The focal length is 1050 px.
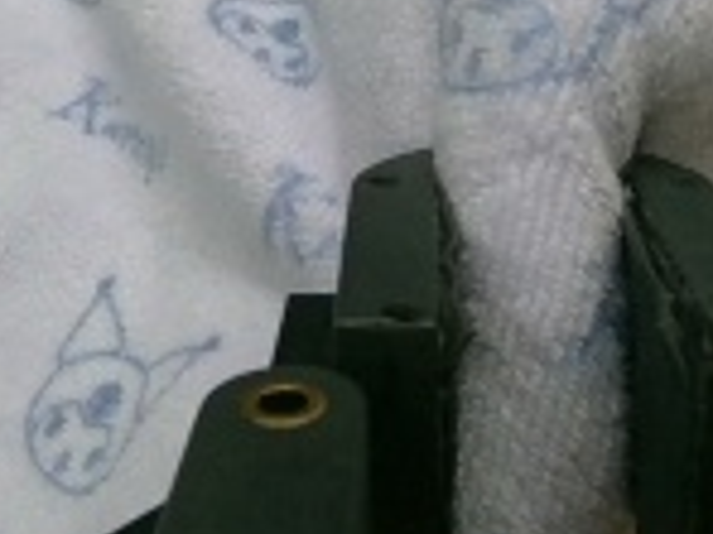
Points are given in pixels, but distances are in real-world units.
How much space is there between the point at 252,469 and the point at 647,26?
53 millimetres

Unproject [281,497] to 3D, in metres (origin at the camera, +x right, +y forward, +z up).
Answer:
(-0.004, 0.062, -0.013)

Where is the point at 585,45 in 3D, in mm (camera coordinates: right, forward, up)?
(20, 90, 20)

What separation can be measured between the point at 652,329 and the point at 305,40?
0.075 meters

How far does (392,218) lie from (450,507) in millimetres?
24

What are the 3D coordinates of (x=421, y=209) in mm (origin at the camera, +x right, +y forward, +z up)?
(6, 90, 5)

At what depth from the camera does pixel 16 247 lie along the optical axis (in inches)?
5.36

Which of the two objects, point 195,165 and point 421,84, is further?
point 195,165

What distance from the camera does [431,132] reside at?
10.8cm

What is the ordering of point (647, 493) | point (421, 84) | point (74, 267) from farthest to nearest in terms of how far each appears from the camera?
point (74, 267), point (421, 84), point (647, 493)

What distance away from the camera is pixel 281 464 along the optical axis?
65 millimetres

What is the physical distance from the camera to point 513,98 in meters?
0.091

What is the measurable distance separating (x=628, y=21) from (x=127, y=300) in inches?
2.64

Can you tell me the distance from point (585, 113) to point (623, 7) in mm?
10

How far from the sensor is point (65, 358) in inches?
4.79

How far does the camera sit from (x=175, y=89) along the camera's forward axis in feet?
0.457

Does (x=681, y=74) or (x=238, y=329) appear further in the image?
(x=238, y=329)

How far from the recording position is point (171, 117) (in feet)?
0.460

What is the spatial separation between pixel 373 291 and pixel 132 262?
0.059m

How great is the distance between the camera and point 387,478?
78 mm

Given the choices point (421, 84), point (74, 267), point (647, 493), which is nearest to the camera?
point (647, 493)

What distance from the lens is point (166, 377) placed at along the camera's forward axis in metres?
0.115
